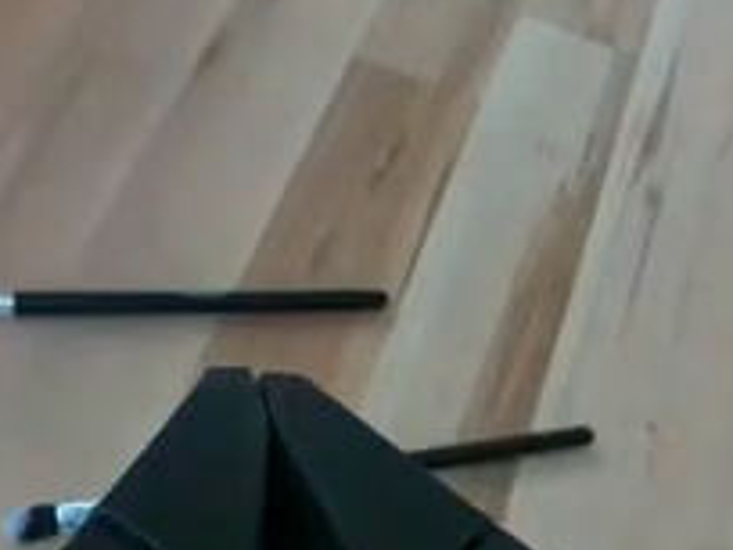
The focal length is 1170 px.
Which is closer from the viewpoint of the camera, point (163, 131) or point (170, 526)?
point (170, 526)

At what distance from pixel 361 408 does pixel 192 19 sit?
0.14 meters

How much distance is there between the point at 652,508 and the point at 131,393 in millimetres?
139

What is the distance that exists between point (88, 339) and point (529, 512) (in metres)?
0.12

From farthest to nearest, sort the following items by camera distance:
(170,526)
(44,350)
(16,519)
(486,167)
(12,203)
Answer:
(486,167)
(12,203)
(44,350)
(16,519)
(170,526)

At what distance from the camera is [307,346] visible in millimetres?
322

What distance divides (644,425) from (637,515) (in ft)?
0.09

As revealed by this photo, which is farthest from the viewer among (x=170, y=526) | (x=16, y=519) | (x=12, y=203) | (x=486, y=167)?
(x=486, y=167)

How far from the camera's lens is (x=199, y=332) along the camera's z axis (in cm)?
31.5

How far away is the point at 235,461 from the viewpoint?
85 mm

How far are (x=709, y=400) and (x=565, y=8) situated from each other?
152 mm

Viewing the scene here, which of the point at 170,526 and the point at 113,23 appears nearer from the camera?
the point at 170,526

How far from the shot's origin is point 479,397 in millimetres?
327

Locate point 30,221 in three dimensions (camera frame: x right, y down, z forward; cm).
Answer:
(-9.5, -1.5, 32.0)

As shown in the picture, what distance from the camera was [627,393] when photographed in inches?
13.37

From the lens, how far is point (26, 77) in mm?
347

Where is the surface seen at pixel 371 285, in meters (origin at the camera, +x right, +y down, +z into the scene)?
(0.000, 0.003, 0.338)

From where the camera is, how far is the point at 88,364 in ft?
0.98

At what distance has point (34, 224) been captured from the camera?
320mm

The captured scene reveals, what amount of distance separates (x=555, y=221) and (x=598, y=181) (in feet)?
0.08

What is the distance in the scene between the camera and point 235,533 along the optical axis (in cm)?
7.4

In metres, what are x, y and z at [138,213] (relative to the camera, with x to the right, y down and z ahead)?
(-0.066, -0.018, 0.330)

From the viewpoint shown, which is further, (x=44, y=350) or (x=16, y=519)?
(x=44, y=350)
